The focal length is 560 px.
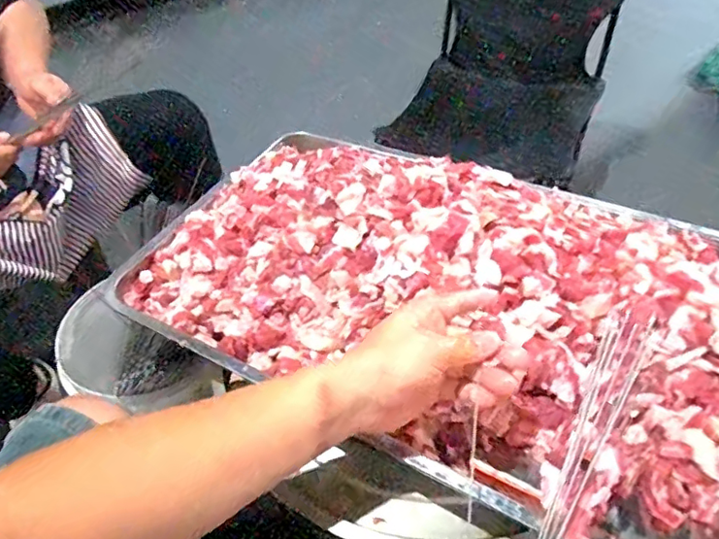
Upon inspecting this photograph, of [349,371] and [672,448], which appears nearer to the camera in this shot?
[349,371]

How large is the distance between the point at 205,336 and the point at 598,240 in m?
0.39

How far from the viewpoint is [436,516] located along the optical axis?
1.529 ft

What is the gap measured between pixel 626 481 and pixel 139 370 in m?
0.49

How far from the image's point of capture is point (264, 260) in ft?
1.85

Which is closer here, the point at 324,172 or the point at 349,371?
the point at 349,371

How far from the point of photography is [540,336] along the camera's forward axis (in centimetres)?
50.4

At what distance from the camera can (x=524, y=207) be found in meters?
0.55

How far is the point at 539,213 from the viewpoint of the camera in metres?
0.54

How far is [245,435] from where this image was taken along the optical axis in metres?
0.37

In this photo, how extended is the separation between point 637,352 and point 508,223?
0.508 ft

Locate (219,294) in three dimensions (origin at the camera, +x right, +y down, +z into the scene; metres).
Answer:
(-0.149, 0.027, 0.581)

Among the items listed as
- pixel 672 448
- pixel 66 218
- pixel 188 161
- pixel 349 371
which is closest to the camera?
pixel 349 371

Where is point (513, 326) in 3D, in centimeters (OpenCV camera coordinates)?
(12.9, 5.0, 50.1)

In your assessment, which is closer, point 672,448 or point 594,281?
point 672,448

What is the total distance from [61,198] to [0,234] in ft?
0.35

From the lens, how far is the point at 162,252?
609 millimetres

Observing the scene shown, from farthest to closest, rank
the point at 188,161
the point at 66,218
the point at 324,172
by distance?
1. the point at 188,161
2. the point at 66,218
3. the point at 324,172

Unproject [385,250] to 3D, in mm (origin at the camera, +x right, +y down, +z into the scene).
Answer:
(22, -17, 513)

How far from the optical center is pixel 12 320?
2.674 feet

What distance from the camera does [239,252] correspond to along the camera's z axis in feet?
1.92

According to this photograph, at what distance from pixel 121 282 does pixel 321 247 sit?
0.23 meters

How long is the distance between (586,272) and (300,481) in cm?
31.6
